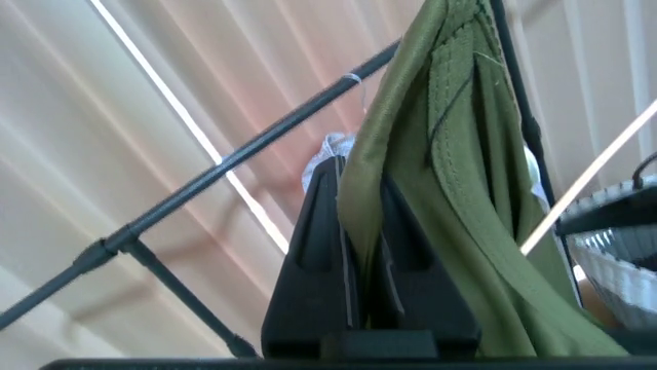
Input: Is the spot at pixel x=574, y=125 farther from the camera than the spot at pixel x=286, y=42, or is it the other way around?
Output: the spot at pixel x=574, y=125
Input: What depth does the camera see the spot at pixel x=202, y=146 at?
Output: 0.661 metres
Input: i need the depth for the spot at pixel x=590, y=120
Output: 1.080 metres
Input: Looking at this photo, what's the depth of the spot at pixel x=177, y=194?
Output: 0.514 metres
Input: how far away is the spot at pixel x=286, y=42 from the spot at pixel x=177, y=194
Output: 0.376 metres
Input: How far apart, point to point, are the spot at pixel x=122, y=259 and the spot at pixel x=574, y=125?
Output: 1.298 metres
Input: When you look at this picture and think about how far things are from the camera, which would you say is nearer, the spot at pixel x=139, y=103 or the spot at pixel x=122, y=259?
Output: the spot at pixel x=139, y=103
Input: Now find how far the spot at pixel x=139, y=103 is from the spot at pixel x=590, y=120.
Output: 1.270 metres
